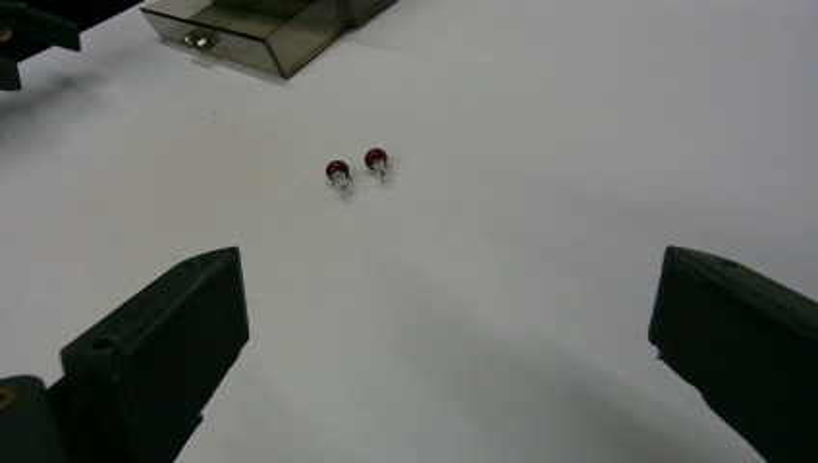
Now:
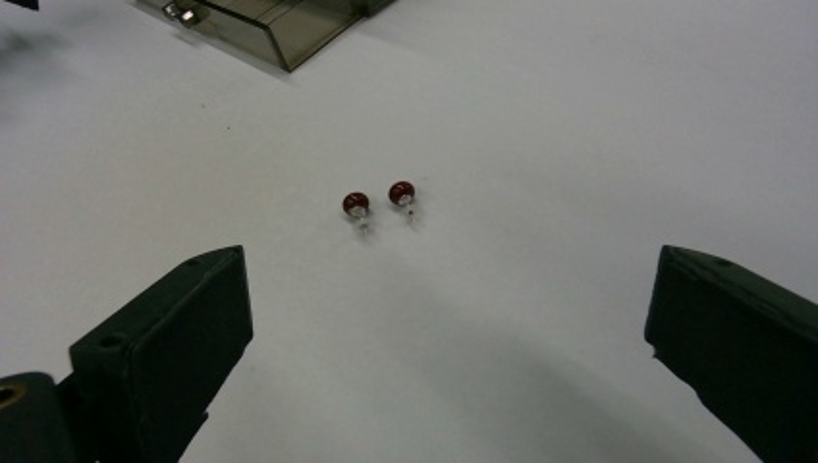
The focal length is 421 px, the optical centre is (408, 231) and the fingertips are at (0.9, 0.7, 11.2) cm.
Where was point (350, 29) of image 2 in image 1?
[339, 40]
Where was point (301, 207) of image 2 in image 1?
[293, 179]
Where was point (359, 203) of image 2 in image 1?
[340, 169]
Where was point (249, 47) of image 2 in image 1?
[254, 63]
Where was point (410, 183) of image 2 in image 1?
[383, 150]
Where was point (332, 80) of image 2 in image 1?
[323, 81]
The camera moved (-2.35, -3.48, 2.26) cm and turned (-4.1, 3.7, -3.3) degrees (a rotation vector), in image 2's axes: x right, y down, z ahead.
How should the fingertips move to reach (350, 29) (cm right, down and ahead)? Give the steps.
Match in image 1: (339, 40)
Lens distortion: small
Corrected for the turn = (339, 40) rotated by (4.1, -3.7, 3.3) degrees = (320, -5)
Parallax in y = -5 - 29 = -34 px
Pixels from centre = -5 - 231 = -236 px
Depth = (focal length * move down - pixels from centre * move ahead) / parallax = (421 * (-3.48) - (-236) * 2.26) / (-34) = (-1465.08 - (-533.36)) / (-34) = -931.72 / (-34) = 27.4 cm
Right of the camera = (x - centre x) * depth / focal length = (350 - 408) * 27.4 / 421 = -3.8 cm
Down from the camera = (y - centre y) * depth / focal length = (29 - 231) * 27.4 / 421 = -13.1 cm
Offset = (right, down, depth) - fingertips = (-3.8, -13.1, 27.4) - (0.9, 0.7, 11.2) = (-4.7, -13.8, 16.2) cm
Between the fingers? no
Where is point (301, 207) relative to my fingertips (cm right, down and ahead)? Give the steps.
Match in image 1: (293, 179)
Lens distortion: small
Corrected for the turn = (293, 179) rotated by (4.1, -3.7, 3.3) degrees = (266, 139)
Parallax in y = 139 - 207 = -68 px
Pixels from centre = 139 - 231 = -92 px
Depth = (focal length * move down - pixels from centre * move ahead) / parallax = (421 * (-3.48) - (-92) * 2.26) / (-68) = (-1465.08 - (-207.92)) / (-68) = -1257.16 / (-68) = 18.5 cm
Right of the camera = (x - centre x) * depth / focal length = (301 - 408) * 18.5 / 421 = -4.7 cm
Down from the camera = (y - centre y) * depth / focal length = (207 - 231) * 18.5 / 421 = -1.1 cm
Offset = (right, down, depth) - fingertips = (-4.7, -1.1, 18.5) - (0.9, 0.7, 11.2) = (-5.6, -1.8, 7.3) cm
Between the fingers? no
